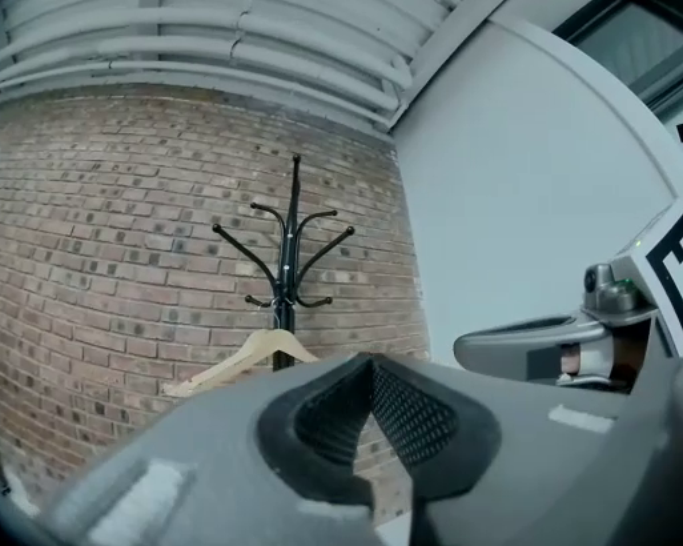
Estimate how far the point at (320, 112) lies from the point at (261, 184) in the physical scene.
Answer:
0.701 meters
Calculate the distance from the point at (388, 115) to the point at (530, 224).
Answer:
1.010 meters
Estimate how far from the lens the point at (388, 115) is.
Answer:
0.989 meters
What's the camera depth reading for the point at (325, 221)?
Answer:
0.843 meters
Depth reading at the point at (530, 224)?
Answer:
0.510 meters
Say which is nearer to the lens: the point at (320, 112) or the point at (261, 184).
Answer:
the point at (261, 184)
What distance separates the point at (385, 183) from the camera?
Answer:
1.070 meters
Tell me how far into the scene the point at (416, 185) sits, measured from the camera.
Answer:
1.039 meters
